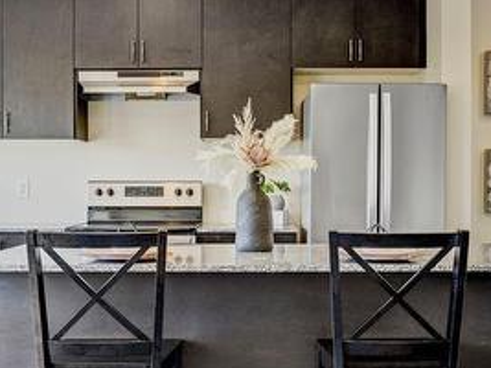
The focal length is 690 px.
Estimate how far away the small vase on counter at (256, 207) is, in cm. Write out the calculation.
Opposite edges: (254, 170), (253, 252)
Actual span ≈ 32.3 cm
Span in the image = sqrt((254 - 253)^2 + (252 - 170)^2) = 82 px
Depth = focal length * actual span / span in the image = 690 * 32.3 / 82 = 271.8 cm
